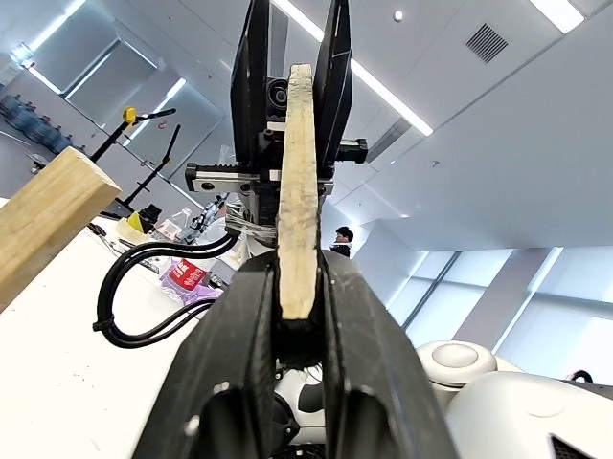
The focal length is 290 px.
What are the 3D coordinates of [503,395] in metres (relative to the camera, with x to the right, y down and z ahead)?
(0.128, 0.099, 0.190)

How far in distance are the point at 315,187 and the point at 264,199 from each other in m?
0.080

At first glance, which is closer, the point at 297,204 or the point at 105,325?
the point at 297,204

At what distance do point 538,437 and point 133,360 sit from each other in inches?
20.93

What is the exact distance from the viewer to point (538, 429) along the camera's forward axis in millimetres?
163

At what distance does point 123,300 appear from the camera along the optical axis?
0.630 meters

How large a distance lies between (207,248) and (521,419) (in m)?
0.222

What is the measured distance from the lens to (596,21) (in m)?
1.432

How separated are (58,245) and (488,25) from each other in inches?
95.57

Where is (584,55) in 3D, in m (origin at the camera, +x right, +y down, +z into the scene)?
(1.546, -1.060, 1.579)

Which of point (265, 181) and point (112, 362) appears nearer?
point (265, 181)

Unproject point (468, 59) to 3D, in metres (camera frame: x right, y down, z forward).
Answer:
(1.098, -1.269, 1.982)

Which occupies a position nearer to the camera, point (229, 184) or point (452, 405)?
point (229, 184)

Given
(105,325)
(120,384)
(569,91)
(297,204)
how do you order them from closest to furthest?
(297,204)
(105,325)
(120,384)
(569,91)

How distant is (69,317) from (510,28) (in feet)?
8.027

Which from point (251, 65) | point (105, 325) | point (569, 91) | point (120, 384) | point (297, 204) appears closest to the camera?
point (297, 204)

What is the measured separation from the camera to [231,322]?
0.198 feet

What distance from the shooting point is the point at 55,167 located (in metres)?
0.166

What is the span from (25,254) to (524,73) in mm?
2541

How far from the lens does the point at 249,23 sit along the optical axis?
0.381 ft

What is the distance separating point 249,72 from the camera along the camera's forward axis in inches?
4.71

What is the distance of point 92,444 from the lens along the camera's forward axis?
30.3 cm

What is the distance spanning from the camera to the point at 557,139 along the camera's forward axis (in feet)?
6.696
